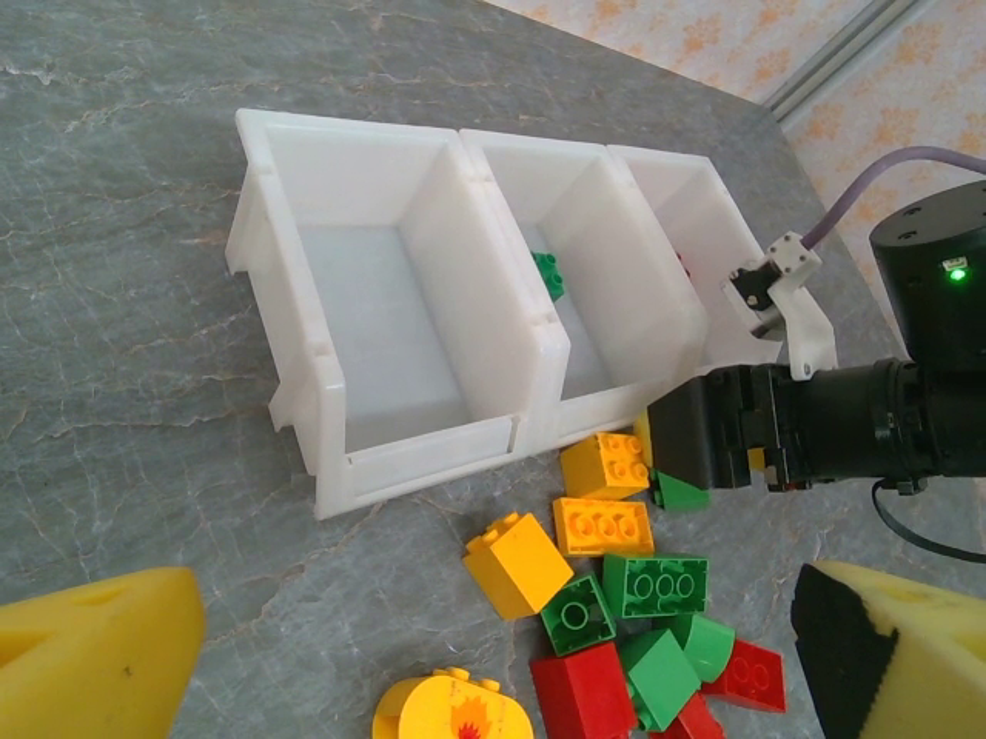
Should a person facing the camera turn left to look at the green lego located at x=663, y=681?
=> yes
Suppose someone rolled the green lego located at x=663, y=681 directly at the small orange-yellow rectangular plastic brick located at x=515, y=561. Would it head toward the right or left of the photo?
=> left
